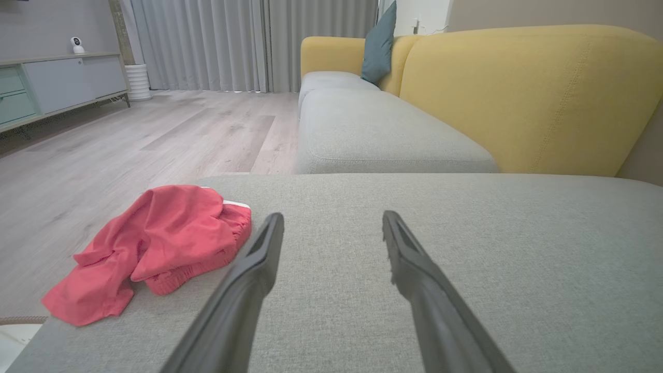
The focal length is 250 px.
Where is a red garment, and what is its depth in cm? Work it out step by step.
Location: (176, 237)
Edge pixels: (124, 212), (165, 293)
Span in the image = √((165 − 124)² + (293 − 212)²) = 91 px
True span ≈ 8.6 cm
Distance from the camera = focal length × true span ÷ span in the image = 250 × 8.6 ÷ 91 = 23.6 cm
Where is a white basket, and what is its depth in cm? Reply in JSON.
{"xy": [137, 70], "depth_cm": 260.7}
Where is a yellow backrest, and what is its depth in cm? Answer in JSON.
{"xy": [549, 89], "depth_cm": 59.6}
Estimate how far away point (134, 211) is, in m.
0.235
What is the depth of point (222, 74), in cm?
338.4
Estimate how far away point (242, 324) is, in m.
0.065
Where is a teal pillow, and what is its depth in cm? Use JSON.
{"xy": [376, 66], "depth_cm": 179.6}
